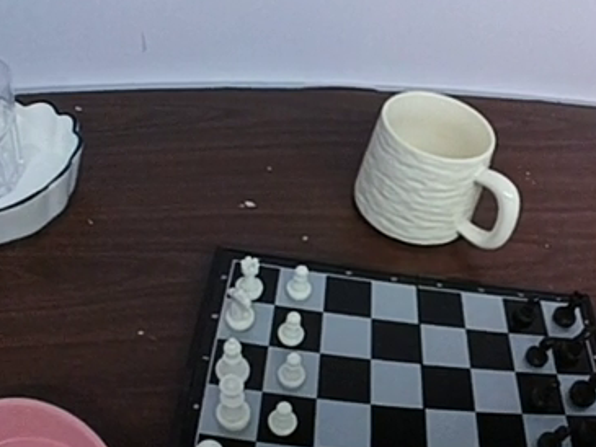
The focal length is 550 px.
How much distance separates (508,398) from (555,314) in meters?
0.086

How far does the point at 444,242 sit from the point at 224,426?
23.0 cm

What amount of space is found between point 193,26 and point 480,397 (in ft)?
1.453

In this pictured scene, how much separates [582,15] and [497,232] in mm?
384

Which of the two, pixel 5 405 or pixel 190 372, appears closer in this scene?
pixel 5 405

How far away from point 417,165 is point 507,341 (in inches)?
5.42

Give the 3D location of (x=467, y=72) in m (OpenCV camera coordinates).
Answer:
(0.202, -0.185, 0.626)

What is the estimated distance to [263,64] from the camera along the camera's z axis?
1.915ft

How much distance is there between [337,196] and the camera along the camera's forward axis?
0.458 meters

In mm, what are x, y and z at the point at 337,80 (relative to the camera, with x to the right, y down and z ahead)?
(42, -162, 611)

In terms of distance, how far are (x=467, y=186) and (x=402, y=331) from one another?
0.120 metres

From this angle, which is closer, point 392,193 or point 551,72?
point 392,193

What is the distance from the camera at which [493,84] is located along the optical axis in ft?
2.112

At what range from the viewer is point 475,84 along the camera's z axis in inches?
25.19

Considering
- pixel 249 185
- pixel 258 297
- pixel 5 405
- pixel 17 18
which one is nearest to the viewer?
pixel 5 405

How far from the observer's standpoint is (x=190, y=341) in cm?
34.5

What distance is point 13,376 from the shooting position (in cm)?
31.0

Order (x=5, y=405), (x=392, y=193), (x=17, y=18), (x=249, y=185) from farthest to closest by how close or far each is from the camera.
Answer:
(x=17, y=18), (x=249, y=185), (x=392, y=193), (x=5, y=405)

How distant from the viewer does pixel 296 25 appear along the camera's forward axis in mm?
556

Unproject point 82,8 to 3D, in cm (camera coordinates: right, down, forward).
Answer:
(-22.5, -21.2, 50.3)

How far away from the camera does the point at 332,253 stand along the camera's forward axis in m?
0.411

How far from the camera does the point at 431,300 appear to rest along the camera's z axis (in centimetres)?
36.7

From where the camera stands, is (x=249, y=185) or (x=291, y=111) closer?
(x=249, y=185)
